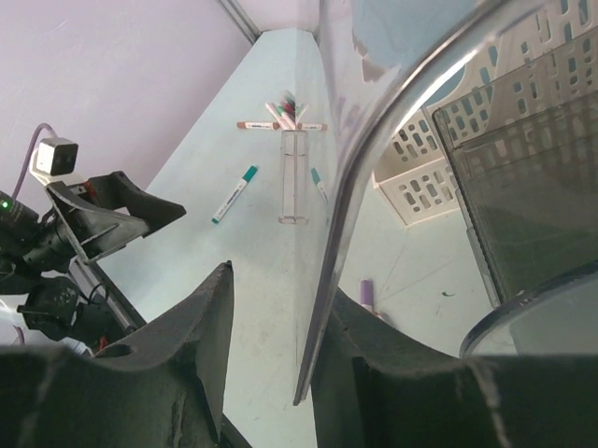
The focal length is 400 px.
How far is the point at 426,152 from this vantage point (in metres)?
0.49

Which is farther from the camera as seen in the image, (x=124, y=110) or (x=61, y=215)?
(x=124, y=110)

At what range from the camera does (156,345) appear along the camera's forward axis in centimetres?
7.4

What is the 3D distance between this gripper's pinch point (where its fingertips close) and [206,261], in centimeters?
53.8

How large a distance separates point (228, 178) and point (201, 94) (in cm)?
40.4

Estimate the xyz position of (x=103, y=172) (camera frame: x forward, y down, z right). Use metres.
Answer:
(0.930, -0.124, -0.467)

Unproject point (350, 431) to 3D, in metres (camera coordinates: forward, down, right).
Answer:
(0.069, 0.035, 0.009)

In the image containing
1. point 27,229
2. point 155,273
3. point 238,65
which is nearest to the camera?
point 27,229

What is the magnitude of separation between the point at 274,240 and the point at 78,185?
0.28 metres

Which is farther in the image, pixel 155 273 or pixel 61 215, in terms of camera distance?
pixel 155 273

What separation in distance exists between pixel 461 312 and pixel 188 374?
387mm

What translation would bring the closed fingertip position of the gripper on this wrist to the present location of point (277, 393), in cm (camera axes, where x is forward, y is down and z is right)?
(31.7, 18.0, -1.4)

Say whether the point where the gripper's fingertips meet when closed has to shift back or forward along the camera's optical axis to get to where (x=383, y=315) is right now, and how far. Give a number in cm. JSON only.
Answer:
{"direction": "forward", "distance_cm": 29.5}

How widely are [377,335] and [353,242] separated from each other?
1.441 ft

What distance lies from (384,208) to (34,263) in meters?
0.46

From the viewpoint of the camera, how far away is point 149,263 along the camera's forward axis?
0.76 meters

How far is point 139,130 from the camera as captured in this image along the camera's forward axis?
3.155 ft

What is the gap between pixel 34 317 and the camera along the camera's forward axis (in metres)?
0.59

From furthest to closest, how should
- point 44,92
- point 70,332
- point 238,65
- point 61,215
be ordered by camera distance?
1. point 238,65
2. point 44,92
3. point 70,332
4. point 61,215

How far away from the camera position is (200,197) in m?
0.78

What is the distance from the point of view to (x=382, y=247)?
49.2 centimetres

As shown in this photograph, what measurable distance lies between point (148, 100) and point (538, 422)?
1050mm

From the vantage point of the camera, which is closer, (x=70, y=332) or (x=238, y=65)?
(x=70, y=332)

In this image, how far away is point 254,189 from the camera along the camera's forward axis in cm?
69.4

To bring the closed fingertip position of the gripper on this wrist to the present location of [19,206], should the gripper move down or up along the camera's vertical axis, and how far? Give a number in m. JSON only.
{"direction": "up", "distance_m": 0.038}

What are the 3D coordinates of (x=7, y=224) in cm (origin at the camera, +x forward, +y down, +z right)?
(46.2, 0.0, -35.2)

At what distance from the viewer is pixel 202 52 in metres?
1.01
